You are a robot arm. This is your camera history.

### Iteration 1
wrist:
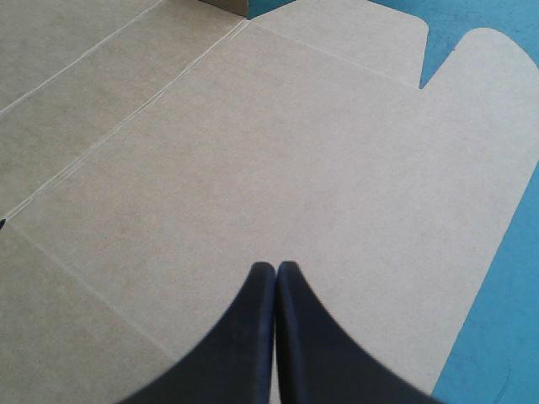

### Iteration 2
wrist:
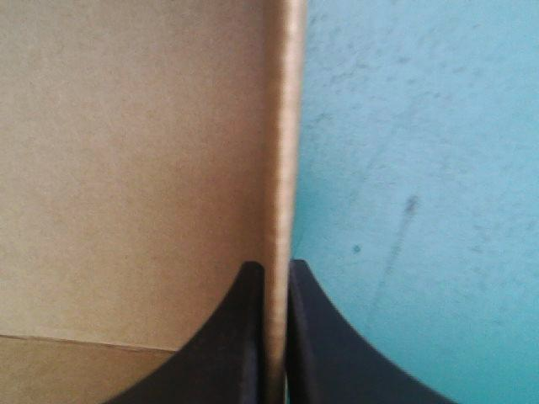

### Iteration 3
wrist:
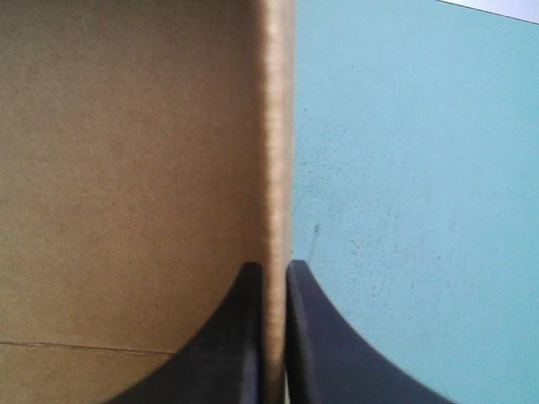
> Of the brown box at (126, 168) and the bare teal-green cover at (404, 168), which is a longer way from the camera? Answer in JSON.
{"result": "bare teal-green cover"}
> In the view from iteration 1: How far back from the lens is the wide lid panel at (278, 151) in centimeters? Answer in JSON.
{"result_cm": 31.7}
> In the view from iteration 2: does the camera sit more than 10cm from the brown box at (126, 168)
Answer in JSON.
{"result": true}
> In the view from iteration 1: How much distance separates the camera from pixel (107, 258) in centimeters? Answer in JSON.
{"result_cm": 26.8}
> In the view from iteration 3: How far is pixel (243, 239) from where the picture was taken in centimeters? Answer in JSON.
{"result_cm": 16.8}
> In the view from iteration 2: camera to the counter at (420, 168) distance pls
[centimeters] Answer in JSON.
{"result_cm": 22.5}
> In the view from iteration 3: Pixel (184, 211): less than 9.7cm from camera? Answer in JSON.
{"result": false}
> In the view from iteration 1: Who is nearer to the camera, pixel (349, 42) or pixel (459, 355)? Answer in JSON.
{"result": "pixel (459, 355)"}
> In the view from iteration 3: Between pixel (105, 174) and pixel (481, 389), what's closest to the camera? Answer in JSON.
{"result": "pixel (105, 174)"}
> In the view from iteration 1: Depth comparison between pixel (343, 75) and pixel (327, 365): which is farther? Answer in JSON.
{"result": "pixel (343, 75)"}
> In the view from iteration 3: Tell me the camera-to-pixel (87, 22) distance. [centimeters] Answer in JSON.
{"result_cm": 15.3}
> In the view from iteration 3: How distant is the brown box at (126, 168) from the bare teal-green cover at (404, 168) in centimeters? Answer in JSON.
{"result_cm": 38.1}
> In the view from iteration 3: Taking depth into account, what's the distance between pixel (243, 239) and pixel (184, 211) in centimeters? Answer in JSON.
{"result_cm": 2.6}
